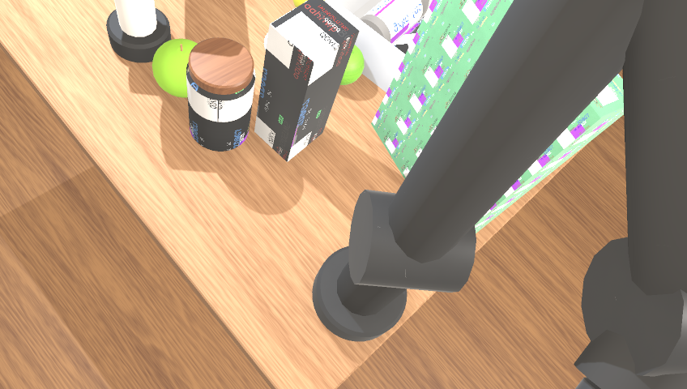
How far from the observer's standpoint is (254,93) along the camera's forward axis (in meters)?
0.711

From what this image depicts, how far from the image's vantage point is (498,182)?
317 millimetres

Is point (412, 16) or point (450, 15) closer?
point (450, 15)

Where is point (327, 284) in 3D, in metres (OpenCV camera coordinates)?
(-0.018, 0.101, 0.579)

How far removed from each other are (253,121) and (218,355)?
777mm

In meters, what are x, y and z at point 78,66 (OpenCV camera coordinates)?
(-0.345, -0.167, 0.666)

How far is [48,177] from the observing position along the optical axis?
135.5 centimetres

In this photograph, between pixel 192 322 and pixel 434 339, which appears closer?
pixel 192 322

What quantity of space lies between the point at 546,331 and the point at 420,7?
109.1 cm

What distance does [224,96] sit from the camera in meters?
0.557

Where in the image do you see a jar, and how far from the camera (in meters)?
(219, 93), 0.551 meters

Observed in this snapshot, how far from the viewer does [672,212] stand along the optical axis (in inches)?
9.81

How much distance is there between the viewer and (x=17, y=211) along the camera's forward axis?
51.18 inches

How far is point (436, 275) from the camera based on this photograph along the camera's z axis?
1.391ft

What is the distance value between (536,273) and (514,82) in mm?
1441

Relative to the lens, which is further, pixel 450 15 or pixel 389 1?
pixel 389 1

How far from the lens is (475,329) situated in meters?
1.446

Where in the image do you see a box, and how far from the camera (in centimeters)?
[302,75], 52.7 centimeters

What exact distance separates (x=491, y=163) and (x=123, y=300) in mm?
1186
